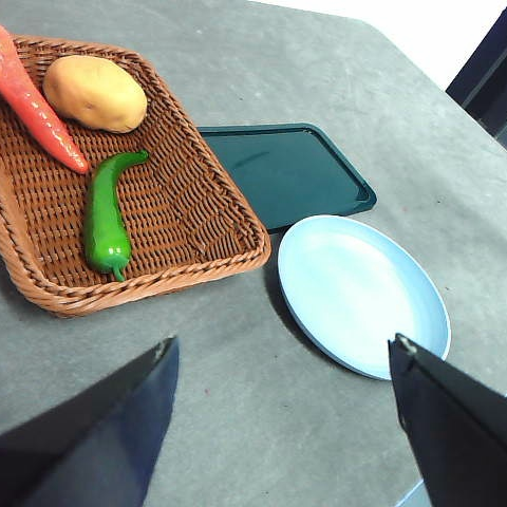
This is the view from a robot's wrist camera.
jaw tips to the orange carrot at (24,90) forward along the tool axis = 0.311 m
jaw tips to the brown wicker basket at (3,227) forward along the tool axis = 0.183 m
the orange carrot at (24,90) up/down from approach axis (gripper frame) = 0.059 m up
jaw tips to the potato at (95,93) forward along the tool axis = 0.349 m
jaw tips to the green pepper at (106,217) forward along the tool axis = 0.253 m
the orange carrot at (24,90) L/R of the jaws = Left
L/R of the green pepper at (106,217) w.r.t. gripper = Left
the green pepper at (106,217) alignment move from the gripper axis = 0.140 m left, 0.032 m down
